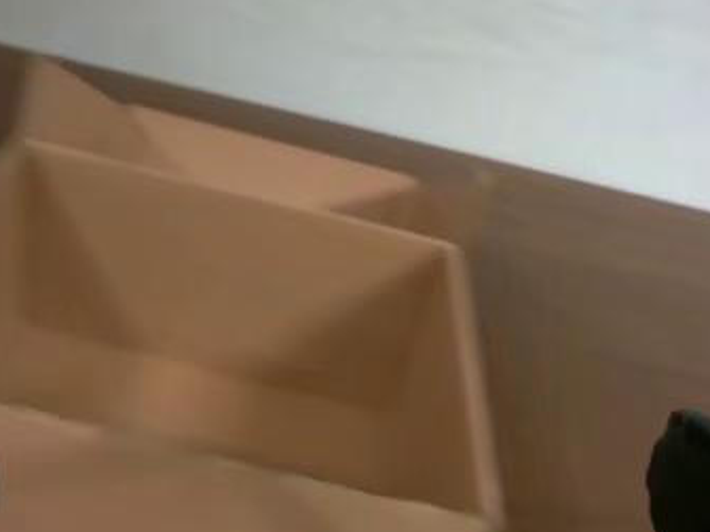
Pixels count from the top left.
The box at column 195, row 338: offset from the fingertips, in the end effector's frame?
Left: 2.5 inches, down: 5.1 inches, forward: 7.5 inches.
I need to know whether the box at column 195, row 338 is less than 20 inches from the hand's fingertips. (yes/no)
Yes.
